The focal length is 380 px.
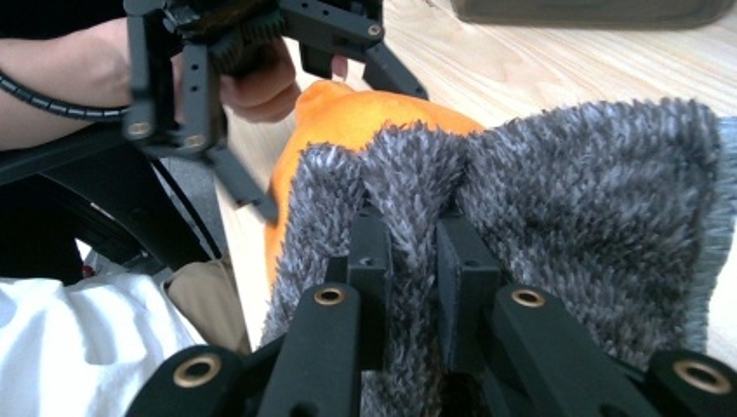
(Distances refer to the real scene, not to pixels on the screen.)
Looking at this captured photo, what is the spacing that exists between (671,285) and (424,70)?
0.885 feet

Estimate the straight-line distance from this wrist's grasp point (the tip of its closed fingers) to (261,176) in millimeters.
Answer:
220

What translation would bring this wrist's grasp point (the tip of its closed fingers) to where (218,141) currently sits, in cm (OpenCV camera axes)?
(-7.2, -3.5, 4.8)

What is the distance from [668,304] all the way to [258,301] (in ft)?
0.680

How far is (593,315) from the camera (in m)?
0.084

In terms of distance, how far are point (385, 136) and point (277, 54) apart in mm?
148

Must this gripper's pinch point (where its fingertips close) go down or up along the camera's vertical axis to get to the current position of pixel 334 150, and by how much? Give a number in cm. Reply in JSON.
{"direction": "up", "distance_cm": 2.1}

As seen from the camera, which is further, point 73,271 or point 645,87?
point 73,271

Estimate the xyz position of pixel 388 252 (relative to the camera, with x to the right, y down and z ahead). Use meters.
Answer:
(0.004, 0.009, 0.076)

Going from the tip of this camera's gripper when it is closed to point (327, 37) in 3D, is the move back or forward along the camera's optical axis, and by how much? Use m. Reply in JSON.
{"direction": "forward", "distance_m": 0.068}

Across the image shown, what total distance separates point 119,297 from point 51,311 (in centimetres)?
5.1

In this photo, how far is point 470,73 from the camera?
0.968 feet

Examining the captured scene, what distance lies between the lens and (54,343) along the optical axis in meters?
0.269

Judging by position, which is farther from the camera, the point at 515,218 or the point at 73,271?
the point at 73,271

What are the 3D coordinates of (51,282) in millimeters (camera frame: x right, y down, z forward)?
(-274, 64, 324)

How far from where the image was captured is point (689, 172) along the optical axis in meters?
0.079

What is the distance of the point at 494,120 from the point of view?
10.14 inches

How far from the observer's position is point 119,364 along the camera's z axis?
268mm

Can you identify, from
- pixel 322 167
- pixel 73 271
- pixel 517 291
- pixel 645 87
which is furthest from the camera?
pixel 73 271

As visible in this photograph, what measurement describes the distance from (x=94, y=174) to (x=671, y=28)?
52.4 cm

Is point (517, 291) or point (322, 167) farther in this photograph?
point (322, 167)

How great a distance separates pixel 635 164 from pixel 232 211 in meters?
0.270

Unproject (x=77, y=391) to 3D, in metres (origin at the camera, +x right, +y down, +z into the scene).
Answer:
(-0.189, 0.119, 0.244)

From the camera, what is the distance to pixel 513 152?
8.6cm

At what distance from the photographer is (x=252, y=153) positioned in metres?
0.330

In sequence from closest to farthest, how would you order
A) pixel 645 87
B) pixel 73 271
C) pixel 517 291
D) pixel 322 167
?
pixel 517 291 < pixel 322 167 < pixel 645 87 < pixel 73 271

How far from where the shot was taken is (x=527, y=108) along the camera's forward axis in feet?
0.833
